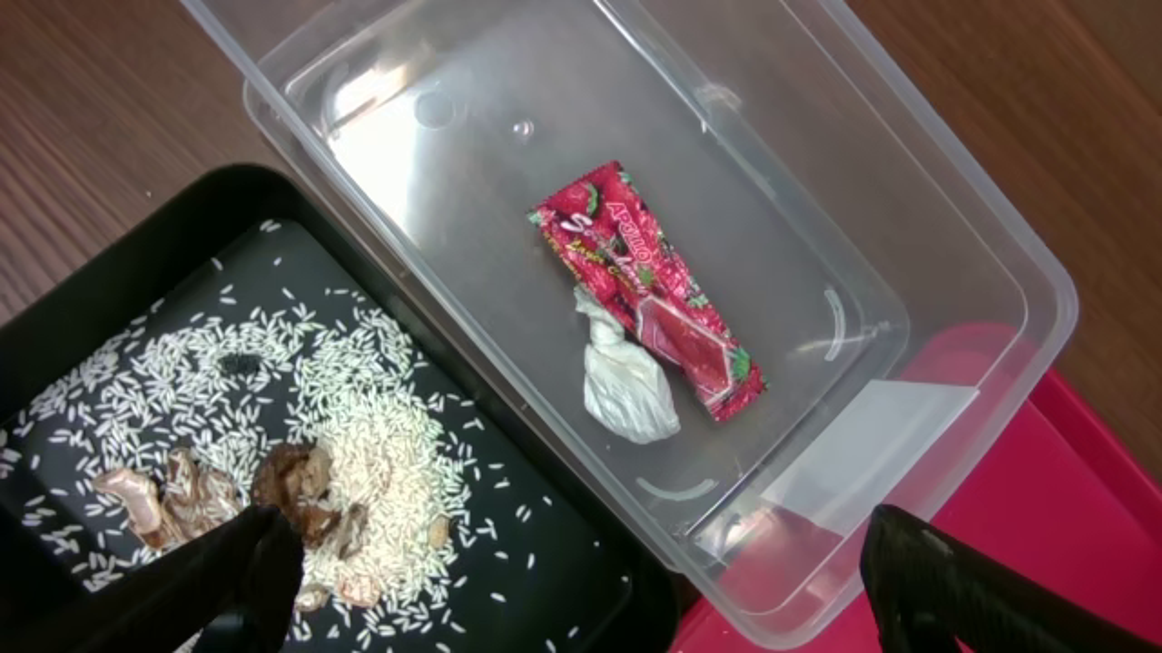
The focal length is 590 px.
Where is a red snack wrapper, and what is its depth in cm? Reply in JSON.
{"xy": [594, 220], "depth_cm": 28.0}
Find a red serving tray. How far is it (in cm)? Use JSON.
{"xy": [1055, 506], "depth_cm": 32.5}
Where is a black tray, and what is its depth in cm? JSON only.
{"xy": [623, 604], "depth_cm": 27.7}
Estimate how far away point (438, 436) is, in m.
0.272
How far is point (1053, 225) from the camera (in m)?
0.354
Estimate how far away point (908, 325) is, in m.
0.312
